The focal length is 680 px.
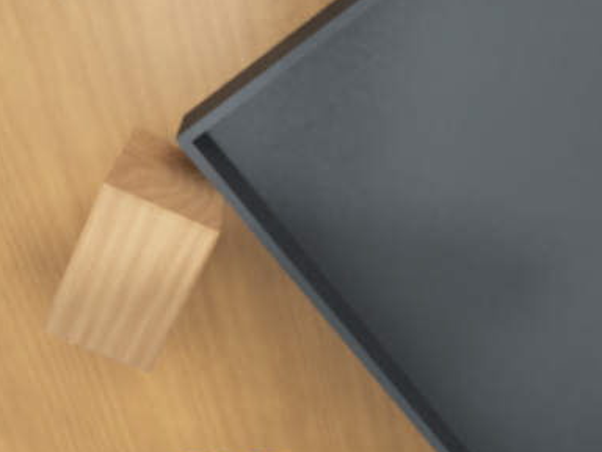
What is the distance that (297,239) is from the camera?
0.21m

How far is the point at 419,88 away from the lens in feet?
0.65

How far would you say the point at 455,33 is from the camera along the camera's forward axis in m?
0.19

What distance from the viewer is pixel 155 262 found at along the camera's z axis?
166 mm

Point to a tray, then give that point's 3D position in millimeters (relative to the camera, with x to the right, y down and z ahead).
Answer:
(566, 170), at (78, -17, 210)

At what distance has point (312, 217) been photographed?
8.32 inches

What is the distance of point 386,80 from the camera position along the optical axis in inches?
7.69

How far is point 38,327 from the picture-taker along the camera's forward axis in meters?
0.23

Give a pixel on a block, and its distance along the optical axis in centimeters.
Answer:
(138, 255), 16.4 centimeters

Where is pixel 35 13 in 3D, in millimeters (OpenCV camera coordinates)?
(-75, -60, 183)

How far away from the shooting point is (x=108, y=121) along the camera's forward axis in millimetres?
197
